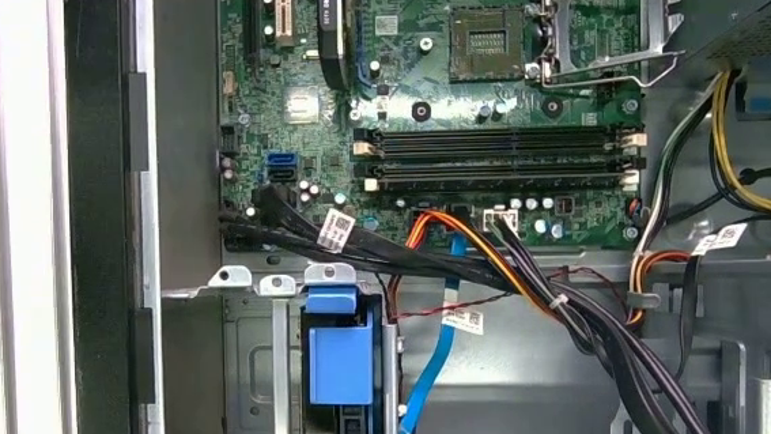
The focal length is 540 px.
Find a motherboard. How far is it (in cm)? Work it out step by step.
Position in the image: (388, 95)
Edge pixels: (220, 104), (641, 104)
Apparent size = 641 − 220 = 421 px
Real size ≈ 24.5 cm
Depth = focal length × real size ÷ apparent size = 540 × 24.5 ÷ 421 = 31.4 cm
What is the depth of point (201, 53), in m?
0.295
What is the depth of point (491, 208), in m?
0.309
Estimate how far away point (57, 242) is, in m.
0.358
